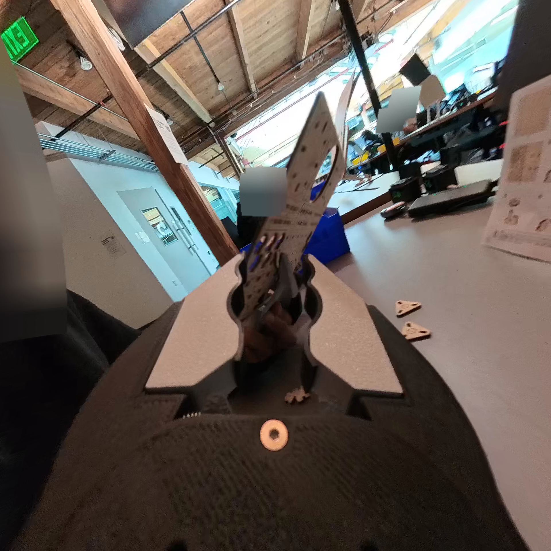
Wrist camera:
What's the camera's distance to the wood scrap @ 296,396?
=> I'd estimate 24 centimeters.
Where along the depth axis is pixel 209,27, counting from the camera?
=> The depth is 333 centimeters.
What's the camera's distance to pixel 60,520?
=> Depth: 4 centimeters.
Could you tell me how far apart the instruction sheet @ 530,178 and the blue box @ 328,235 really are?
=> roughly 31 centimeters
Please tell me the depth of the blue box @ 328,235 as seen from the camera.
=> 51 centimeters.
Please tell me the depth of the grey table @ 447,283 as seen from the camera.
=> Roughly 28 centimeters from the viewpoint.
